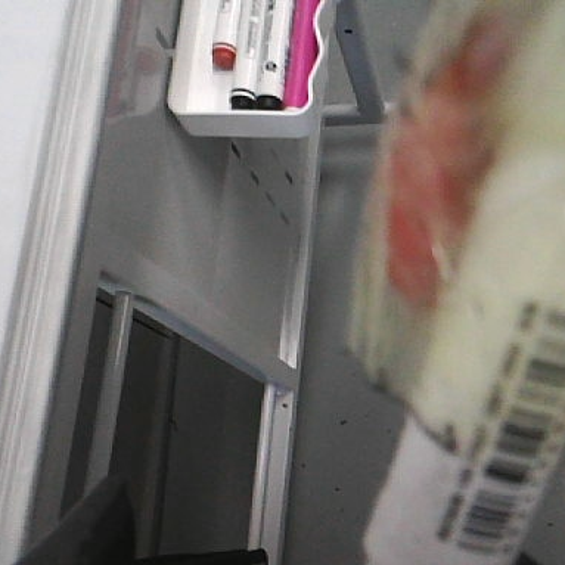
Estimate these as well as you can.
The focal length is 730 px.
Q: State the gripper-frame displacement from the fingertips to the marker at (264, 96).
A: left: 0.0 cm, up: 4.8 cm and forward: 33.1 cm
